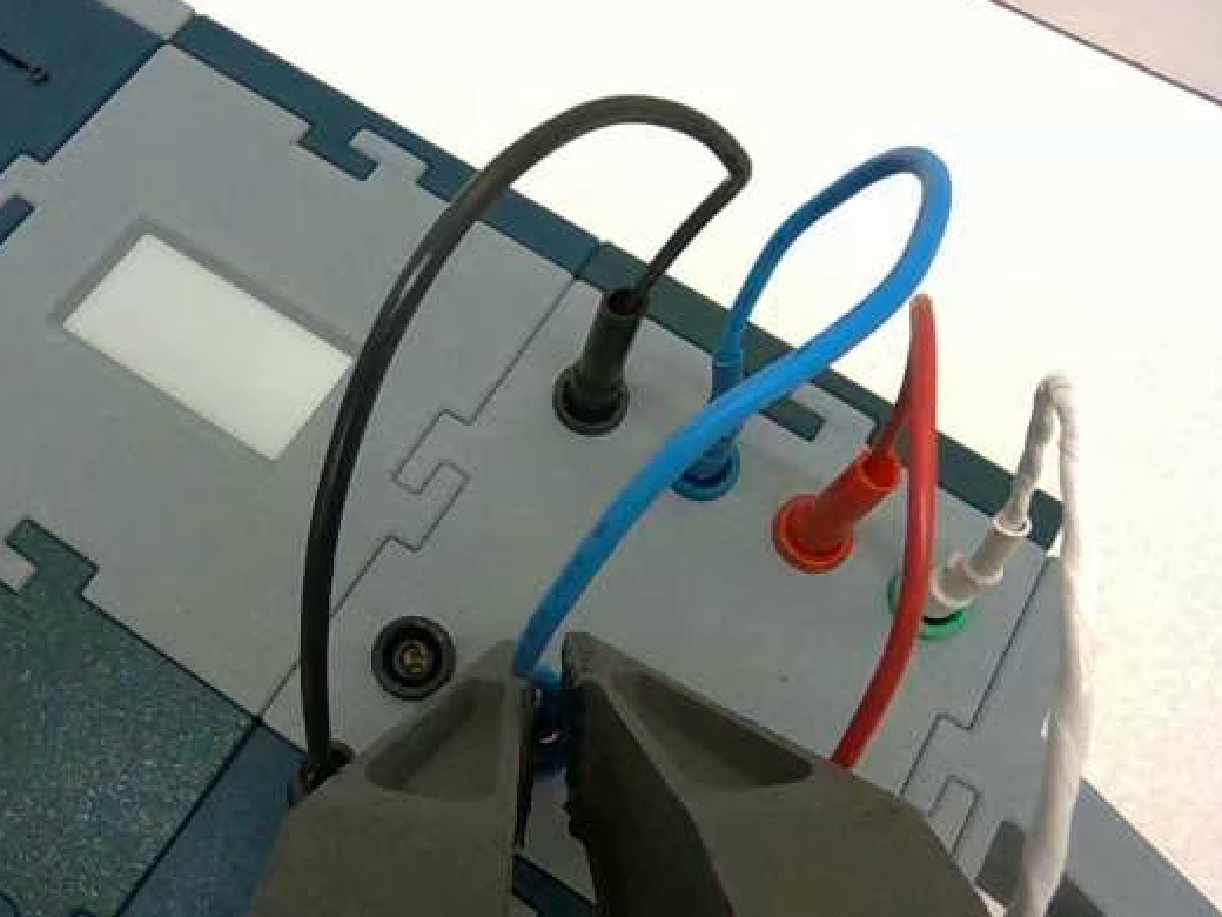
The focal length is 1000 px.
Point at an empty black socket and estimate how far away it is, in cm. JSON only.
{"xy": [412, 654], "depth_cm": 16.4}
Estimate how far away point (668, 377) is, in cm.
18.4
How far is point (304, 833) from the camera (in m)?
0.079
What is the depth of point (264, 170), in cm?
19.5
